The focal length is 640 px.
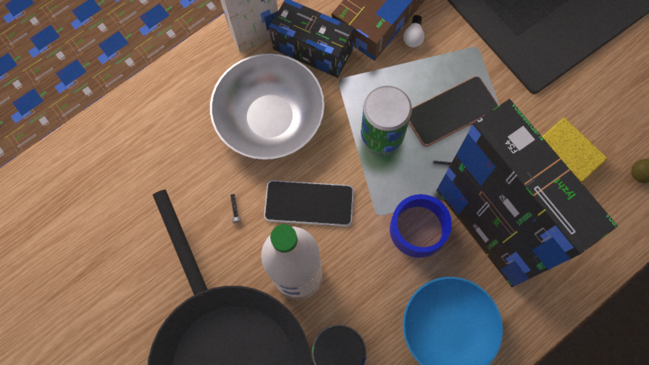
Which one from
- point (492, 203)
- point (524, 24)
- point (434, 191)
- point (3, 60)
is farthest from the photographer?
point (3, 60)

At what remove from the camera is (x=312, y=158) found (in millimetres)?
1065

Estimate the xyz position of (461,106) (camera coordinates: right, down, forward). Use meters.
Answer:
(0.231, -0.129, 1.077)

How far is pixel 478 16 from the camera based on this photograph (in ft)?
3.683

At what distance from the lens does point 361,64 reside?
1113mm

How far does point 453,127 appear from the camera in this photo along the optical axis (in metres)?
1.067

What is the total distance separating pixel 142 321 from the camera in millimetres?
993

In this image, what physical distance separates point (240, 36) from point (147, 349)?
52.7 centimetres

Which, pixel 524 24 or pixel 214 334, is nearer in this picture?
pixel 214 334

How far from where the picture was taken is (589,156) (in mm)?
1029

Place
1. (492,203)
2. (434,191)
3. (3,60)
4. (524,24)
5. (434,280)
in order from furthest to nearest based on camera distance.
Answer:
(3,60) > (524,24) > (434,191) > (434,280) > (492,203)

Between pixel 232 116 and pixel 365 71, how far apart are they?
0.242m

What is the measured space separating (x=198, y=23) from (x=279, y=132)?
1126mm

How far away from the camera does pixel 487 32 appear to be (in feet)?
3.651

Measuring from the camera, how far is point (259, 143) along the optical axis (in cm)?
106.6

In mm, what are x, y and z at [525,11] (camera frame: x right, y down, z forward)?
(353, -300, 1122)

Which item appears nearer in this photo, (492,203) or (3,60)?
(492,203)

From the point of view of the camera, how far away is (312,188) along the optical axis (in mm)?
1041

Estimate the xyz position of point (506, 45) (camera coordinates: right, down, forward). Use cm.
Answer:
(31.5, -23.7, 110.5)

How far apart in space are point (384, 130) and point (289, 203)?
0.649ft

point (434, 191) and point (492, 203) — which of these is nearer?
point (492, 203)

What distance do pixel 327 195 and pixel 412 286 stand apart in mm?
199

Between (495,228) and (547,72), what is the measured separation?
13.39 inches
